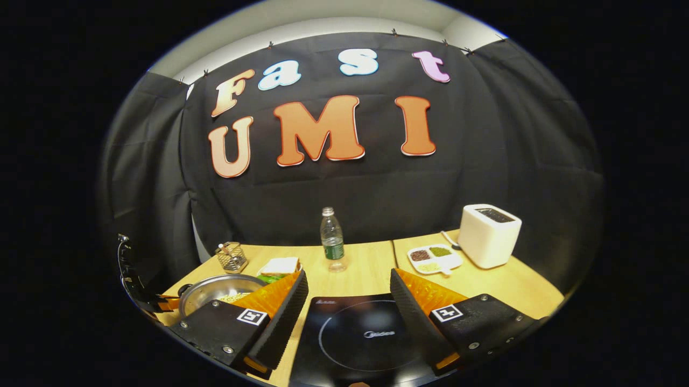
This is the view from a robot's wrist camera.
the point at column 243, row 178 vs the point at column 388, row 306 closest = the point at column 388, row 306
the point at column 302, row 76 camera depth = 0.568m
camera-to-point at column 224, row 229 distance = 0.748m
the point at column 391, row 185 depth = 0.652m
